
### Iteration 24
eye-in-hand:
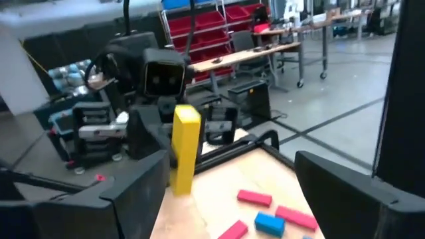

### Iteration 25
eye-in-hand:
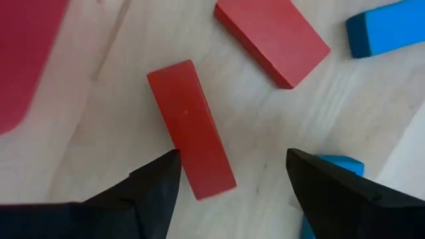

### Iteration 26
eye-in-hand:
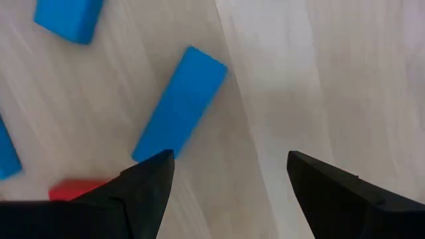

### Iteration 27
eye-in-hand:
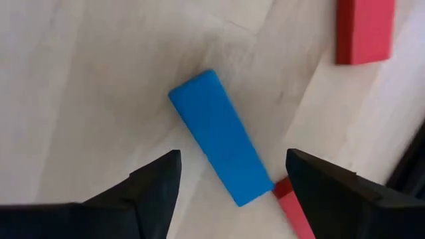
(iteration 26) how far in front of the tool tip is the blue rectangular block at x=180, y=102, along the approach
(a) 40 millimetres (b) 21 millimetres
(b) 21 millimetres
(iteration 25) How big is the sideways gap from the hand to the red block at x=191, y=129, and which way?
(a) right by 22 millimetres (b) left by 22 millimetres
(b) left by 22 millimetres
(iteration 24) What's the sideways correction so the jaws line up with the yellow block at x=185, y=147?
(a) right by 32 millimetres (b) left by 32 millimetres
(b) left by 32 millimetres
